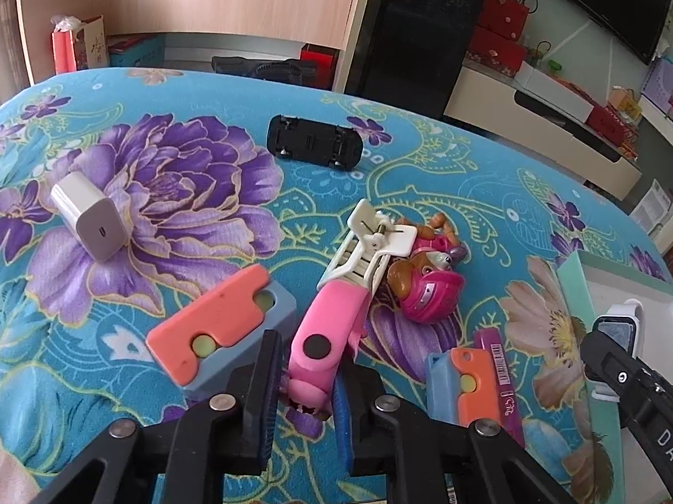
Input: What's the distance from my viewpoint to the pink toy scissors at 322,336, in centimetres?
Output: 10.1 centimetres
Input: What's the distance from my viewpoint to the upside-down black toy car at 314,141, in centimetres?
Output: 24.4 centimetres
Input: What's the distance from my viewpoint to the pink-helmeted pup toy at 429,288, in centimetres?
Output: 16.1 centimetres
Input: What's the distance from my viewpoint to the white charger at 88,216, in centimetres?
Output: 15.0 centimetres
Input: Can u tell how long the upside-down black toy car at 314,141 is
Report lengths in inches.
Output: 3.0 inches
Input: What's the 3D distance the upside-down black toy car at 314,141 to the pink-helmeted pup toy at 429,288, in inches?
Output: 5.7 inches
